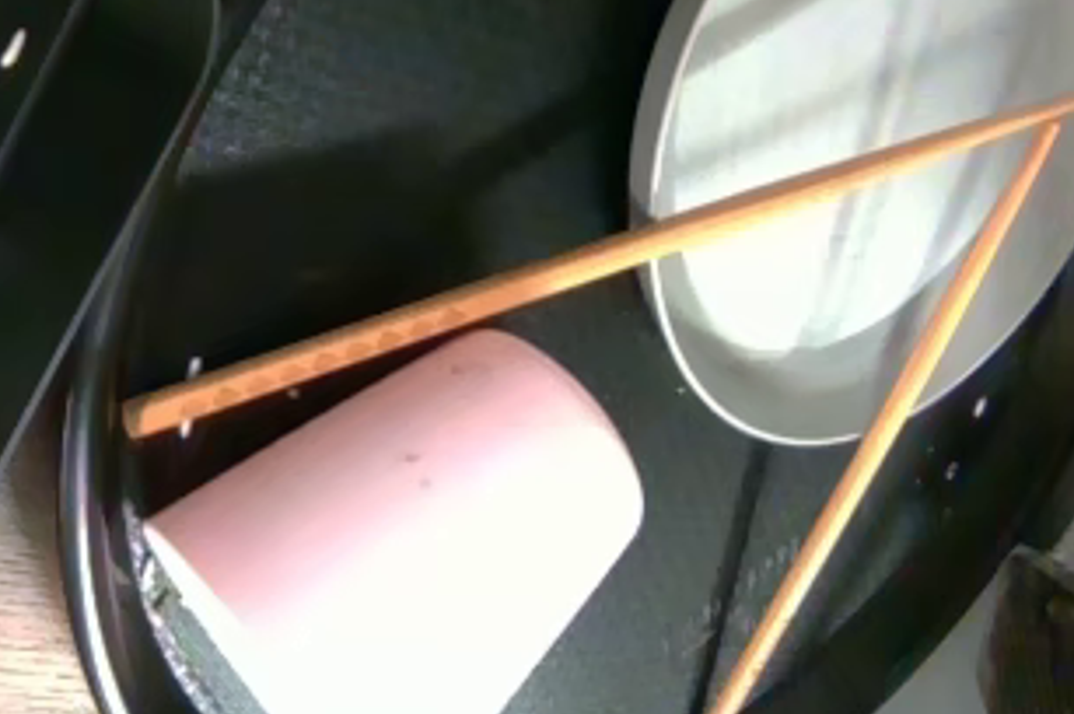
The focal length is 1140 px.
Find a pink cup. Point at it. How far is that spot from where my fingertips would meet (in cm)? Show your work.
Where the fingertips would meet: pixel (428, 623), depth: about 9.5 cm
Pink cup: pixel (386, 561), depth: about 20.4 cm
Ahead = object depth - fingertip depth = 20.4 - 9.5 = 10.9 cm
Right of the fingertips: about -0.9 cm
Down from the fingertips: about 2.7 cm
Straight-line distance = sqrt(ahead^2 + right^2 + down^2) = sqrt(10.9^2 + (-0.9)^2 + 2.7^2) = 11.3 cm
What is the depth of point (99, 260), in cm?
17.6
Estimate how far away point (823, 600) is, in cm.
39.2
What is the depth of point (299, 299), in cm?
24.5
